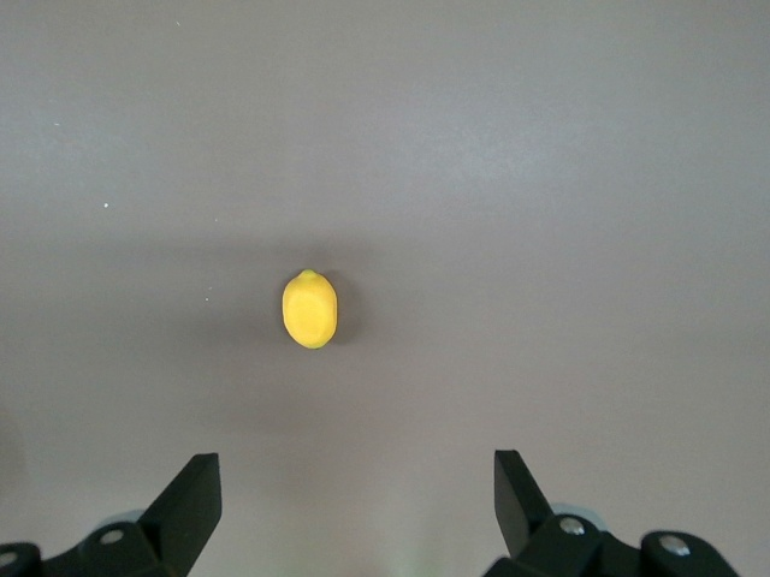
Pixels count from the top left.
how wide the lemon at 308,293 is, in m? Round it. about 0.06 metres
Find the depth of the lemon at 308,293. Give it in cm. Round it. about 51 centimetres
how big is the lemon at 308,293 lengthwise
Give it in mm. about 88 millimetres
